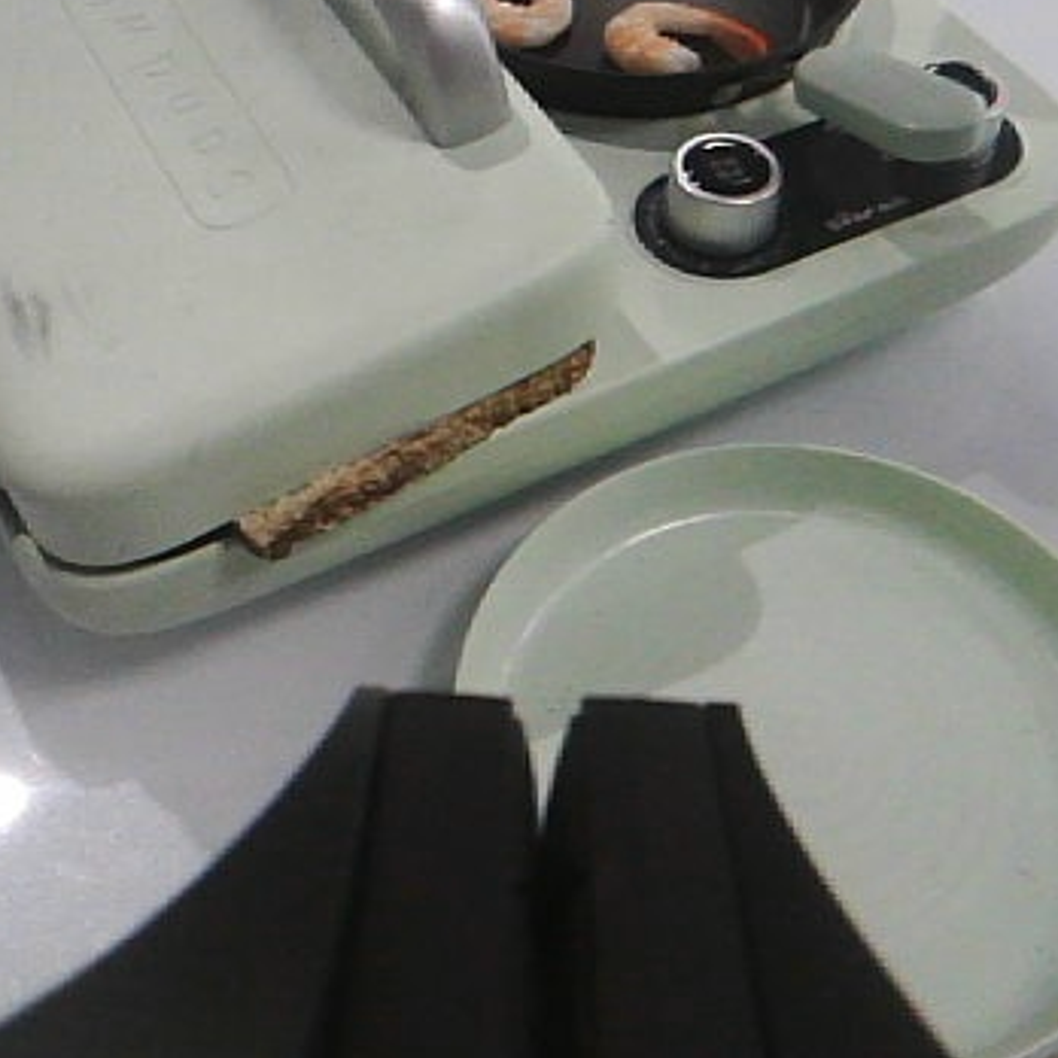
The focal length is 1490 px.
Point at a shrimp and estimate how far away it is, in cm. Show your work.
Position in the image: (646, 47)
Opposite edges: (603, 38), (767, 38)
Apparent size = 767 - 603 = 164 px
Physical size ~ 5.6 cm
Distance from the camera = focal length * physical size / apparent size = 1490 * 5.6 / 164 = 50.9 cm
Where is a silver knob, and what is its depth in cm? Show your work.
Position in the image: (725, 177)
Opposite edges: (722, 132), (722, 256)
Apparent size = 256 - 132 = 124 px
Physical size ~ 3.7 cm
Distance from the camera = focal length * physical size / apparent size = 1490 * 3.7 / 124 = 44.5 cm
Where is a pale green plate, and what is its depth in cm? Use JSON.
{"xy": [950, 703], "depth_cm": 40.7}
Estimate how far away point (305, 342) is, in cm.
35.2
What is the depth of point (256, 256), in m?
0.367
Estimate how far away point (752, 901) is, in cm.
8.8
